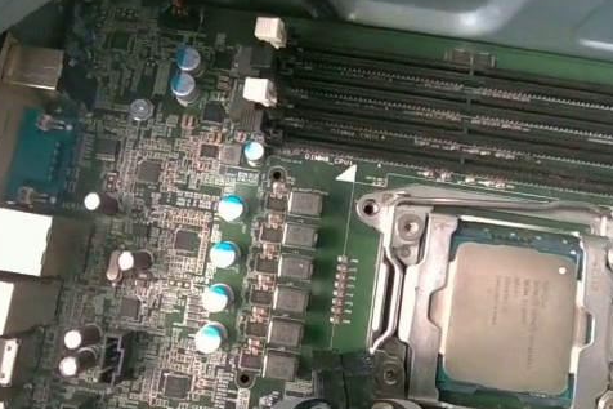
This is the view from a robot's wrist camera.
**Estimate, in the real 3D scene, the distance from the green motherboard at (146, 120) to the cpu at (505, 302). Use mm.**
Approximately 133 millimetres.

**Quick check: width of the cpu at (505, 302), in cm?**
Approximately 4.1 centimetres.

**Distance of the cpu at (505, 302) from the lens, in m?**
Approximately 0.159 metres.

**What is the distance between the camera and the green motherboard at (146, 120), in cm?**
Approximately 17.6 centimetres.

